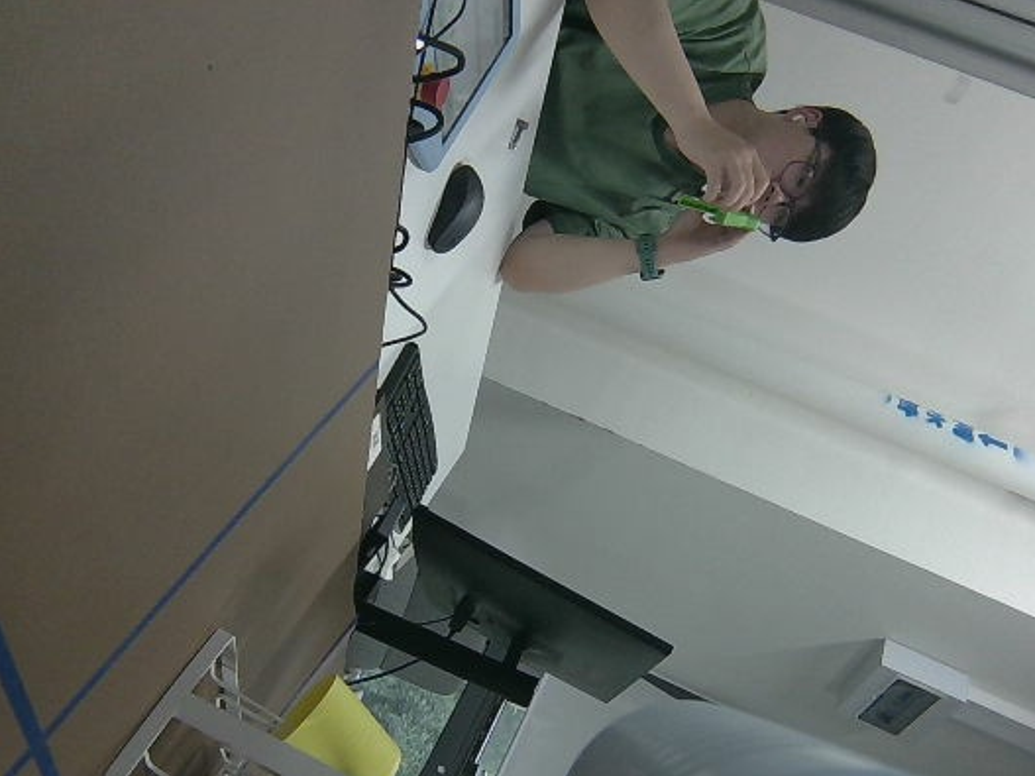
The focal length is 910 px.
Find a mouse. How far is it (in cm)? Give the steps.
Pixel: (458, 209)
Opposite edges: (442, 252), (474, 169)
Apparent span = sqrt((474 - 442)**2 + (252 - 169)**2) = 89 px
True span ~ 10.2 cm
Distance from the camera = focal length * true span / apparent span = 910 * 10.2 / 89 = 104.3 cm
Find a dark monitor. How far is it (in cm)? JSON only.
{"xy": [560, 635], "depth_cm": 109.8}
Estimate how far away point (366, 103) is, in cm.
55.3
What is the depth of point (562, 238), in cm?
146.0
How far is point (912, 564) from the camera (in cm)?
229.2
